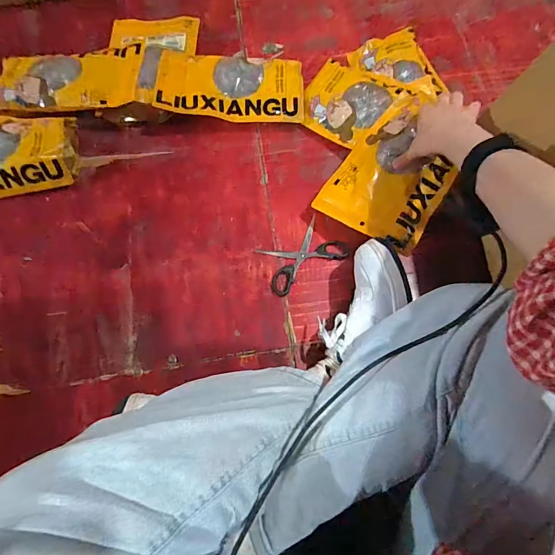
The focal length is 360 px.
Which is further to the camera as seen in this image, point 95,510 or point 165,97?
point 165,97

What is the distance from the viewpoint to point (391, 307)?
1.535ft

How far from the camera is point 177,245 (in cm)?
59.5

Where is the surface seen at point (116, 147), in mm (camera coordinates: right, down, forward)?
(-286, -232, 654)

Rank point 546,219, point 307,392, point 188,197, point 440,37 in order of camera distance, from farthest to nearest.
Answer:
point 440,37
point 188,197
point 307,392
point 546,219

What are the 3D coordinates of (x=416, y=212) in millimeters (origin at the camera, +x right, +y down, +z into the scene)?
(212, -99, 543)

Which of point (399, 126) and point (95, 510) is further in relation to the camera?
point (399, 126)

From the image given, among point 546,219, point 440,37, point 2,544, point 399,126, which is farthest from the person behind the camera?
point 440,37

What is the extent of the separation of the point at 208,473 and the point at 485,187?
39.4cm

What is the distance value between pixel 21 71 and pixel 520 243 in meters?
0.826

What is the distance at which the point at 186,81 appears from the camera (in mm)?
648

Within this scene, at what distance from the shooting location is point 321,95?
2.123 ft

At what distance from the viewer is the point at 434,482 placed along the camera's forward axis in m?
0.358

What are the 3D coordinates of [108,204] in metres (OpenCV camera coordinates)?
(-0.287, -0.125, 0.627)

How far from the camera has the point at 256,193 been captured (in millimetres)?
628

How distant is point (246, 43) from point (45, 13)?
0.405 meters

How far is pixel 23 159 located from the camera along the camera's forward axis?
1.950 feet

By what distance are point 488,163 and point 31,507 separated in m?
0.507

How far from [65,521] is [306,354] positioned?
13.06 inches

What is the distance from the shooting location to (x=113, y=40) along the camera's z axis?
0.724 metres

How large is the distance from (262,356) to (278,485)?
0.609 feet

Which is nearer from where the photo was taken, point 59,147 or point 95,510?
point 95,510

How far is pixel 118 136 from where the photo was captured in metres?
0.657
